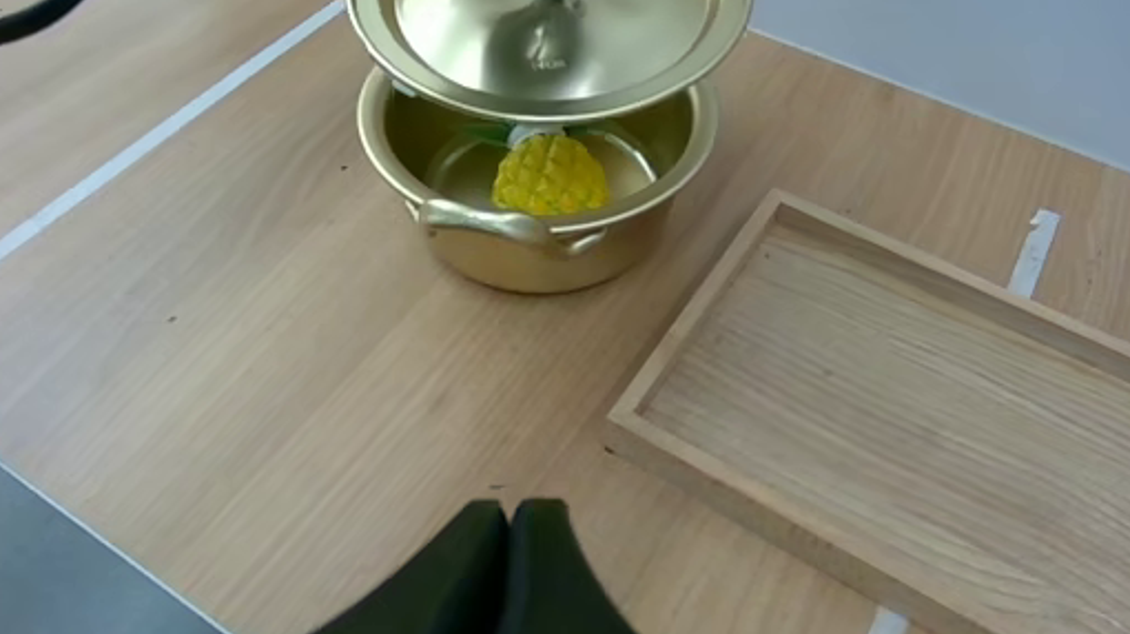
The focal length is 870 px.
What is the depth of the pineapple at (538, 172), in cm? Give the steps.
Actual size ≈ 5.0 cm
Endpoints: (498, 170), (607, 178)
Size in pixels = sqrt((607 - 498)^2 + (178 - 170)^2) = 109 px
Depth = focal length * actual size / size in pixels = 870 * 5.0 / 109 = 39.9 cm
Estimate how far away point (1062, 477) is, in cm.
35.7
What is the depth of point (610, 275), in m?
0.42
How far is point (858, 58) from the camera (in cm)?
53.0
